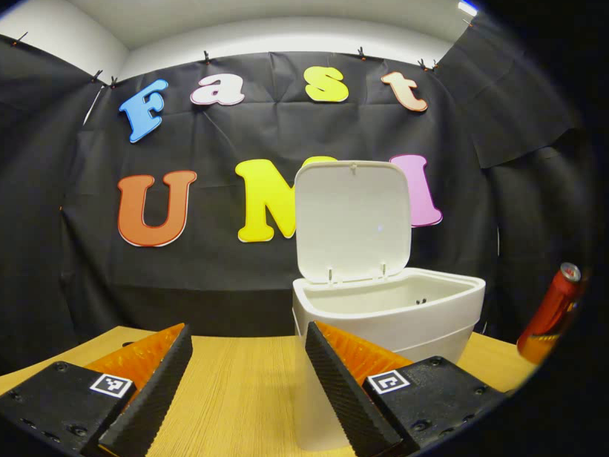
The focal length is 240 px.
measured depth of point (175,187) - 69 centimetres
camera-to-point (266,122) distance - 80 centimetres
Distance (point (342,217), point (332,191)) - 4 centimetres
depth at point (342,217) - 34 centimetres
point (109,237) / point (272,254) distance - 56 centimetres
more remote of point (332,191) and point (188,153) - point (188,153)
